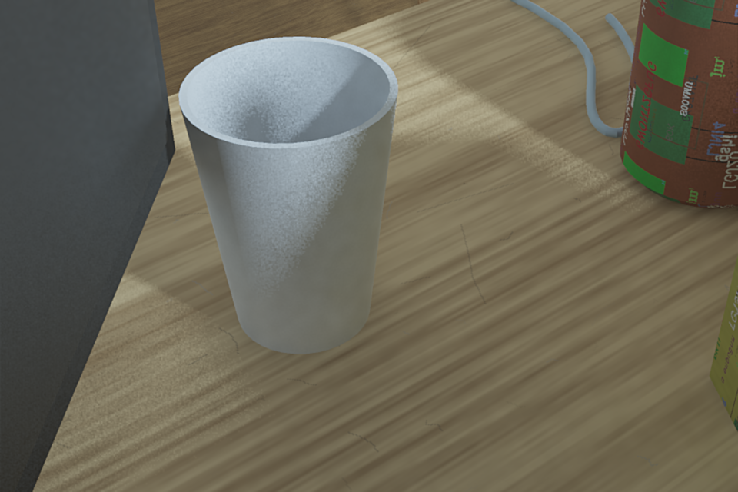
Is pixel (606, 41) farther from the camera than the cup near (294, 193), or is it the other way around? pixel (606, 41)
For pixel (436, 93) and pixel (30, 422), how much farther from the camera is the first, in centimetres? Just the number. 33.3
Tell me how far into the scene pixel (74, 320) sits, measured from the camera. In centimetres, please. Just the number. 33.4
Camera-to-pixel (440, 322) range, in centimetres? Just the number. 48.5
